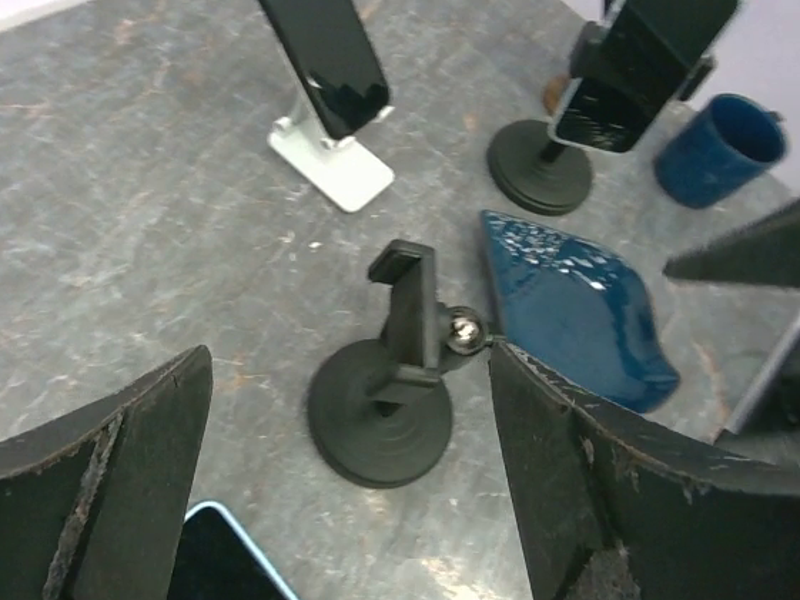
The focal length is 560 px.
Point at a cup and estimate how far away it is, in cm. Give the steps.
Pixel: (733, 140)
Opposite edges: (690, 121), (749, 180)
Apparent size = sqrt((749 - 690)^2 + (180 - 121)^2) = 83 px
True size: about 8.1 cm
Distance = focal length * true size / apparent size = 560 * 8.1 / 83 = 54.7 cm
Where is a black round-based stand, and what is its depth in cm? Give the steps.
Pixel: (542, 174)
Opposite edges: (494, 136), (582, 201)
Apparent size = sqrt((582 - 494)^2 + (201 - 136)^2) = 109 px
True size: about 10.9 cm
Distance = focal length * true size / apparent size = 560 * 10.9 / 109 = 56.0 cm
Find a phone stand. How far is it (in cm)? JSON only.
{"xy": [378, 456], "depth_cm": 40.1}
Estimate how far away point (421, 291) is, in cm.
26.3
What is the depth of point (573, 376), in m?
0.46
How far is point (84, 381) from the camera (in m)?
0.40
